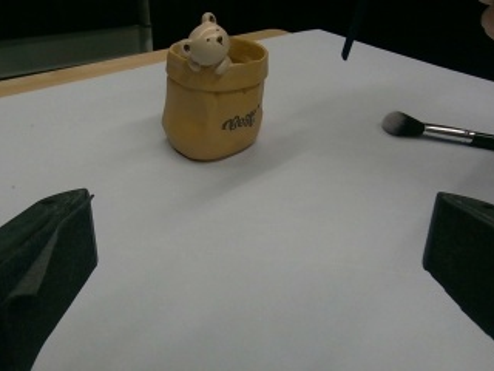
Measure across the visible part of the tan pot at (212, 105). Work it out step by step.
Physical size ≈ 7.4 cm
Edges: (167, 95), (261, 102)
Apparent size = sqrt((261 - 167)^2 + (102 - 95)^2) = 94 px
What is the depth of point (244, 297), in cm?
17.9
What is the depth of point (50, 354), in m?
0.149
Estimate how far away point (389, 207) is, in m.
0.245
